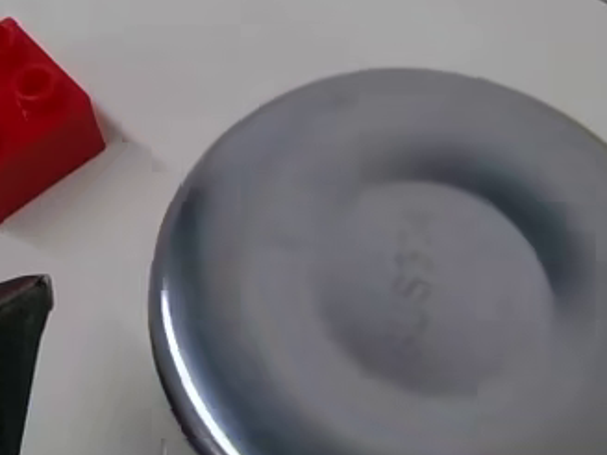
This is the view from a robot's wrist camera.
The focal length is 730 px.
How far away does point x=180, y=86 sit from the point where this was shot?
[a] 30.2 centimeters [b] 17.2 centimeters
b
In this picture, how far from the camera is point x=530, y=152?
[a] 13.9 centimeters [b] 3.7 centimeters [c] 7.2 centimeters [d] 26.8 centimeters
c
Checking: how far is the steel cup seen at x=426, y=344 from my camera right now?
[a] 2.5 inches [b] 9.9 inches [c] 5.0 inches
a
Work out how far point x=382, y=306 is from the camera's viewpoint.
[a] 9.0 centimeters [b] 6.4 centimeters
b
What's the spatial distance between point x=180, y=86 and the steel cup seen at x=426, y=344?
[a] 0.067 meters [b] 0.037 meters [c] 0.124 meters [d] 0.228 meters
c
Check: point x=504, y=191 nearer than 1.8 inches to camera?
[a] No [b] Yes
a
